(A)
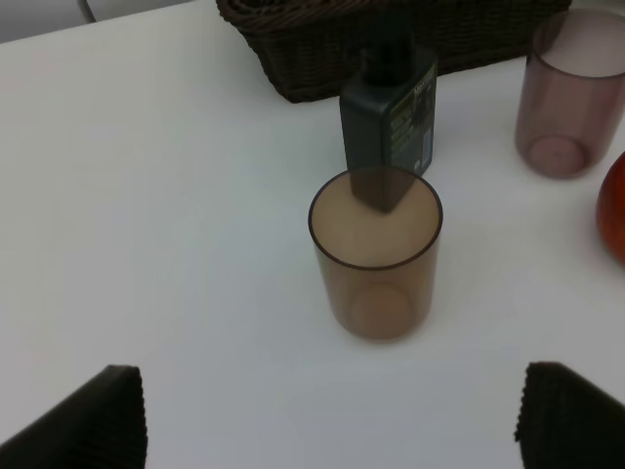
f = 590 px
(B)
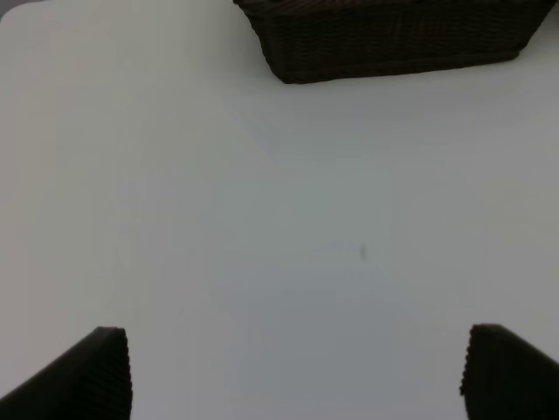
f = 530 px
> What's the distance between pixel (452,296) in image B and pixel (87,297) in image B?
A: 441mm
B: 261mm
B: 261mm
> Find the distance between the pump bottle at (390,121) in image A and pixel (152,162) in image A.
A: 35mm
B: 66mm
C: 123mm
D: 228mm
D: 228mm
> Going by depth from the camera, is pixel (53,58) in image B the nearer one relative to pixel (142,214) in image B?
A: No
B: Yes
A: No
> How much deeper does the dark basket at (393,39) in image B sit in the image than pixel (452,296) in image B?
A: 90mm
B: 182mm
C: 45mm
A: 90mm
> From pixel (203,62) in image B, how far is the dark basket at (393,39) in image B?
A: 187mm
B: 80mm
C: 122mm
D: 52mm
A: 187mm
